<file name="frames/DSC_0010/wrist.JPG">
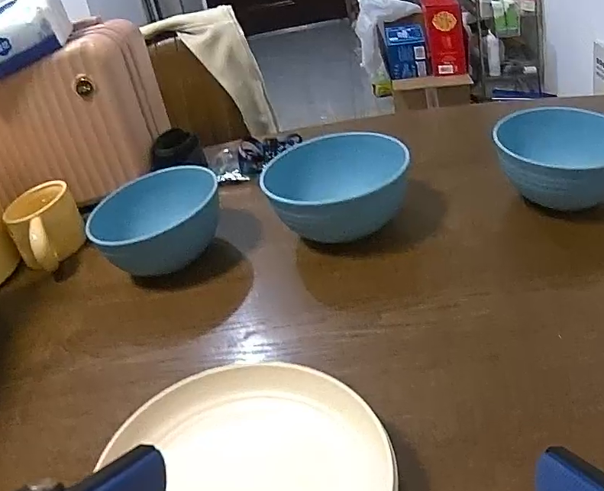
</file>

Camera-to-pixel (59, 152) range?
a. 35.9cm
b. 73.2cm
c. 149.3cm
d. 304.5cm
b. 73.2cm
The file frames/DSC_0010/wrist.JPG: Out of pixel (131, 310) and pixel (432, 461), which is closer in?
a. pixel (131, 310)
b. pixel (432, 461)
b. pixel (432, 461)
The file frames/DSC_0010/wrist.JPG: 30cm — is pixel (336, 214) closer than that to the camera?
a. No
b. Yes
a. No
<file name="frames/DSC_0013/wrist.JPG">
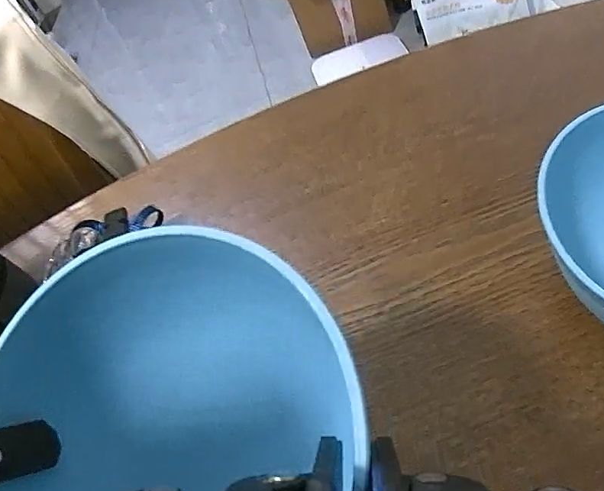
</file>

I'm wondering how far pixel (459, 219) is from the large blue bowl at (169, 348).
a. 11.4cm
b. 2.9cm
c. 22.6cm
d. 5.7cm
c. 22.6cm
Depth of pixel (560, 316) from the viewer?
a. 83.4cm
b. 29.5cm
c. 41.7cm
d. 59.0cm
b. 29.5cm
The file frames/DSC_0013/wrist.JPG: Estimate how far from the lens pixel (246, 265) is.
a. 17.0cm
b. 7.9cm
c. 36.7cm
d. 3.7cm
a. 17.0cm
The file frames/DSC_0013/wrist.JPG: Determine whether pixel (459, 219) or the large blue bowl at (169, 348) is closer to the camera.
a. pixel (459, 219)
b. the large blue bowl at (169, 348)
b. the large blue bowl at (169, 348)
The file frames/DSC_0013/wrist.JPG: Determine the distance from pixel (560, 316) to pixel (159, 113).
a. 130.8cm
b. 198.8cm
b. 198.8cm
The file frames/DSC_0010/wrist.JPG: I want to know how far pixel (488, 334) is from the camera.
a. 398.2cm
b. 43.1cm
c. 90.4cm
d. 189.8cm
b. 43.1cm
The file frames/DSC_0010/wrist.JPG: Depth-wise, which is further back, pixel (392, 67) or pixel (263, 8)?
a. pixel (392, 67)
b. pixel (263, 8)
b. pixel (263, 8)
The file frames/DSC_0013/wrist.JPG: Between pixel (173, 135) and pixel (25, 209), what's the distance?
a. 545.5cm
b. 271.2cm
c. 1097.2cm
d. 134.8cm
d. 134.8cm
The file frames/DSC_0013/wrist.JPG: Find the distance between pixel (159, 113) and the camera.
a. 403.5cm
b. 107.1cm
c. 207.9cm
c. 207.9cm
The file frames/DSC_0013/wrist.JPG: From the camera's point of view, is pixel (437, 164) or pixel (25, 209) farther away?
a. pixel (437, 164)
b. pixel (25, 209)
b. pixel (25, 209)
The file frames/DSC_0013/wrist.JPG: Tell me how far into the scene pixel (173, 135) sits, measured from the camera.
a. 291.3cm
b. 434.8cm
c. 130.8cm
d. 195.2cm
d. 195.2cm
